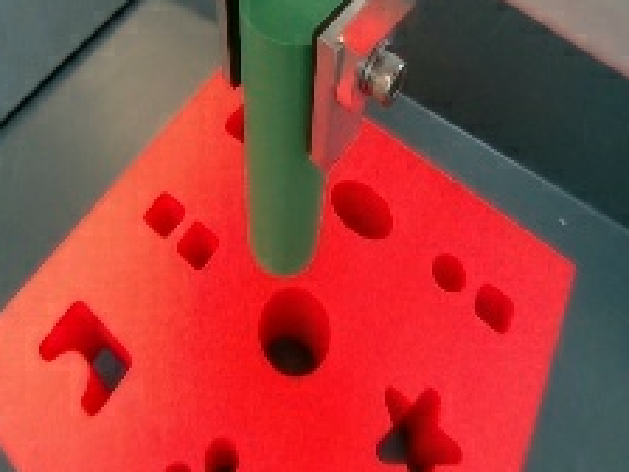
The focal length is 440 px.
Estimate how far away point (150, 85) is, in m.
0.350
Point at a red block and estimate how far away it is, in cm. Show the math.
Location: (150, 383)
Endpoints: (34, 275), (529, 434)
Apparent size = sqrt((529 - 34)^2 + (434 - 275)^2) = 520 px
Real size: about 24.6 cm
Distance = focal length * real size / apparent size = 440 * 24.6 / 520 = 20.8 cm
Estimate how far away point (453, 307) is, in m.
0.224
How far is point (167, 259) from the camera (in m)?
0.231
